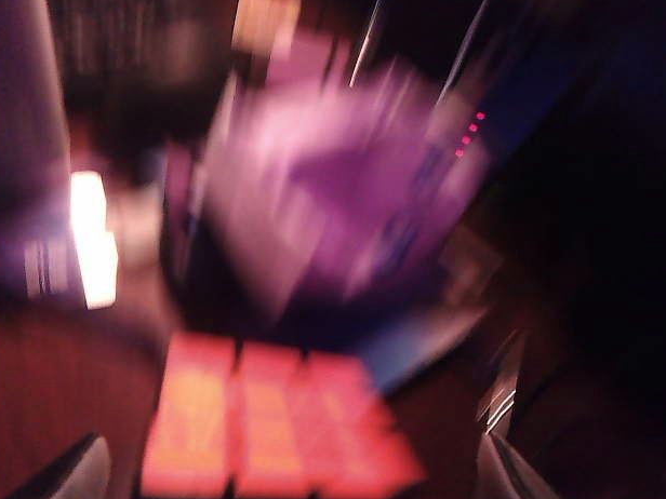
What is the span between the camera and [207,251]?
0.909 ft

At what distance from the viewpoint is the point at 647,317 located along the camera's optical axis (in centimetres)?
34.5

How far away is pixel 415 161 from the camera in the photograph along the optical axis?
273mm

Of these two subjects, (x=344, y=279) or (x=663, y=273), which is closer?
(x=344, y=279)

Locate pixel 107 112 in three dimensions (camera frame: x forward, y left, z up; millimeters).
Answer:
(317, 144, 87)

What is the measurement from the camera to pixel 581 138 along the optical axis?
17.69 inches

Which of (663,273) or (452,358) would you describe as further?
(663,273)

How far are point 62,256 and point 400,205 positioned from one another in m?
0.18

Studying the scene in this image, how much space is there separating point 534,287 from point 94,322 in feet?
0.94

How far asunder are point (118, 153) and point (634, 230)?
1.242 ft

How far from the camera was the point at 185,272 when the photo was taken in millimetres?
273

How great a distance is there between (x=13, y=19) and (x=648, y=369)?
1.349 ft

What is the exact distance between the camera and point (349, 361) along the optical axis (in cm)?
27.2

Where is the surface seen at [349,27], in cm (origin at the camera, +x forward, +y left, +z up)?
(48.8, -1.7, 22.0)

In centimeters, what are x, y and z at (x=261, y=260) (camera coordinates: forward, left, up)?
(25.4, 3.7, -0.6)

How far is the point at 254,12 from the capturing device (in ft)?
1.36

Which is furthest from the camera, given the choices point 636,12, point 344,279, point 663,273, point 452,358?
point 636,12

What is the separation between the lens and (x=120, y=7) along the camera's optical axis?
0.36 m

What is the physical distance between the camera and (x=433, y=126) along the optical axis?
0.29 meters

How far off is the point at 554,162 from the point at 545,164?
0.034ft

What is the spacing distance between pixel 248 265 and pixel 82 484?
0.618 feet

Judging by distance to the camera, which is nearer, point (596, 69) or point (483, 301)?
point (483, 301)

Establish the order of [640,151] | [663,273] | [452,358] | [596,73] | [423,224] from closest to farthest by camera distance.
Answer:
[423,224] < [452,358] < [663,273] < [640,151] < [596,73]
